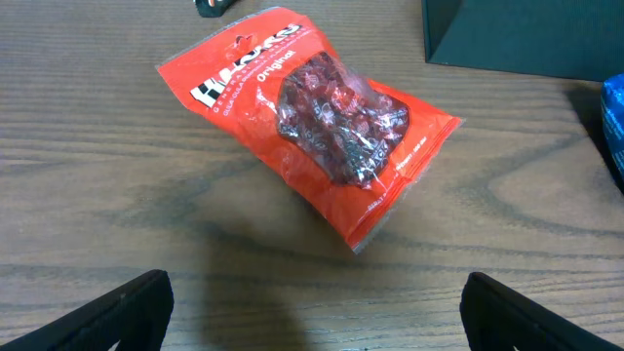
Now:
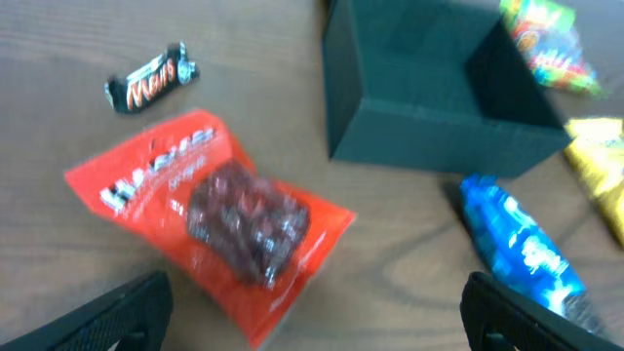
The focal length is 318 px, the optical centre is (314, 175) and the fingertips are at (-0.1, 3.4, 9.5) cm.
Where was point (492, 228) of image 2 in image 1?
out of view
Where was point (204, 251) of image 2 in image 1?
[294, 150]
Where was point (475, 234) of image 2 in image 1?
[614, 149]
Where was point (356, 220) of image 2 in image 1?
[461, 127]
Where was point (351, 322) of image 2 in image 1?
[451, 235]
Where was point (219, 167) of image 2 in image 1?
[309, 61]
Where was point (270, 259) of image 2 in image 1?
[367, 160]
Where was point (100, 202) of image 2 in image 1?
[192, 98]
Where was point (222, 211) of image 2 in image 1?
[314, 108]
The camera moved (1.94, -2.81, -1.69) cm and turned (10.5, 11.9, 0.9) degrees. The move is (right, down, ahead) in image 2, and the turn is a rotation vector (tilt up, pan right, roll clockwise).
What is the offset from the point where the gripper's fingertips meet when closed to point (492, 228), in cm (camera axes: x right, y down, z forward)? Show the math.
Same point in image 1: out of view, so can't triangulate
Depth by eye: about 25.7 cm
Right of the camera: about 14.6 cm
Down from the camera: about 4.3 cm
From the fingertips = (right, down, depth) - fingertips = (14.6, 4.3, 25.7) - (-0.1, 3.4, 9.5) = (14.7, 0.9, 16.2) cm
Between the fingers? no
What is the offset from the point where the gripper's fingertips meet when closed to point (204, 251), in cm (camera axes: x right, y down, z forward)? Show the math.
Same point in image 1: (294, 150)
Lens distortion: small
With the camera's turn undone = (294, 150) rotated by (-10.5, -11.9, -0.9) degrees = (226, 210)
Parallax in y = 210 - 251 = -41 px
Pixels from centre = 210 - 175 = 35 px
Depth = (focal length * move down - pixels from centre * move ahead) / parallax = (318 * (-2.81) - 35 * (-1.69)) / (-41) = (-893.58 - (-59.15)) / (-41) = -834.43 / (-41) = 20.4 cm
Right of the camera = (x - centre x) * depth / focal length = (204 - 314) * 20.4 / 318 = -7.1 cm
Down from the camera = (y - centre y) * depth / focal length = (251 - 175) * 20.4 / 318 = 4.9 cm
From the fingertips = (right, down, depth) - fingertips = (-7.1, 4.9, 20.4) - (-0.1, 3.4, 9.5) = (-7.0, 1.5, 10.9) cm
Between the fingers? no
